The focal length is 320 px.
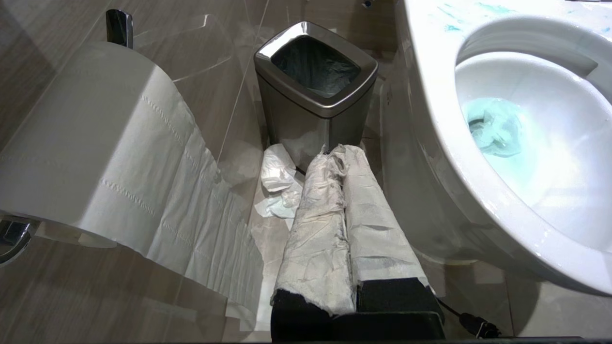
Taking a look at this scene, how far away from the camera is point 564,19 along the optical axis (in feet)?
1.64

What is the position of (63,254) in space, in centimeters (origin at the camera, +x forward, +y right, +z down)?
(22.9, -17.7, 6.0)

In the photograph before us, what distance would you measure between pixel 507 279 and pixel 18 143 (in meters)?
0.91

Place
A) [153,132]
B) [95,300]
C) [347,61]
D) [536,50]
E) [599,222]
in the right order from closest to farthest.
1. [153,132]
2. [95,300]
3. [599,222]
4. [536,50]
5. [347,61]

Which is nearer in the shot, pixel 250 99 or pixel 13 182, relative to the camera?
pixel 13 182

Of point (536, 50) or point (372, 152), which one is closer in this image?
point (536, 50)

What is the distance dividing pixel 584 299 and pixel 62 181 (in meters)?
1.00

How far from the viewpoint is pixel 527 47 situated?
0.55 m

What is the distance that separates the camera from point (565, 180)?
51.1 cm

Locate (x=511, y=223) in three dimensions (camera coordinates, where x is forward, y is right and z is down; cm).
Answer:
(33.7, 22.3, 5.6)

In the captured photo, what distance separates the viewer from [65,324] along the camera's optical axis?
0.775 feet

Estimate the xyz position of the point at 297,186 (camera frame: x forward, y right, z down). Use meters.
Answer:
(0.805, -0.021, 0.038)

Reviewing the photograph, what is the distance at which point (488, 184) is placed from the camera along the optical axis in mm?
360

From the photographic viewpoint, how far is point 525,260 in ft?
1.12

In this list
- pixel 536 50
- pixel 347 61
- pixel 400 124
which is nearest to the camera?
pixel 536 50

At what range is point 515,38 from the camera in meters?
0.53

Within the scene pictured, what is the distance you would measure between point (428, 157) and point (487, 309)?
20.20 inches

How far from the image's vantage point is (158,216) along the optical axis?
0.657ft

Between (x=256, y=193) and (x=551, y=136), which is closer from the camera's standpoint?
(x=551, y=136)

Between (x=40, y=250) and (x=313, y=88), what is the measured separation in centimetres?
63.9

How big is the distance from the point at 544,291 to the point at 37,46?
0.98 m

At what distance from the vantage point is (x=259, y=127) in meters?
0.81

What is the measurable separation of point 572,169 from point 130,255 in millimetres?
656
